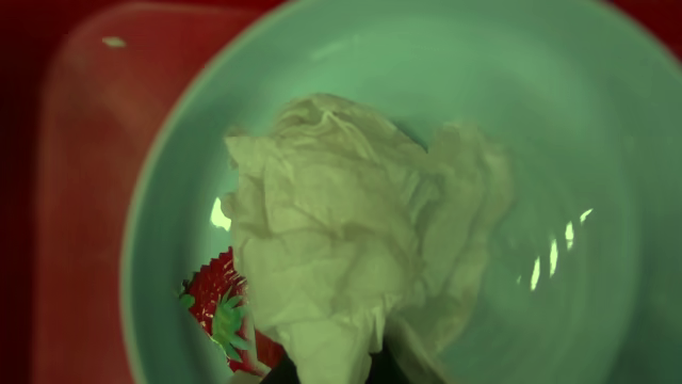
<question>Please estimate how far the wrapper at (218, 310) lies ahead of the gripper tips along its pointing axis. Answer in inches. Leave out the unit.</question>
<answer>0.6</answer>
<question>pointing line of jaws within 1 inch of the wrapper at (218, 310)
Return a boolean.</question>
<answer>false</answer>
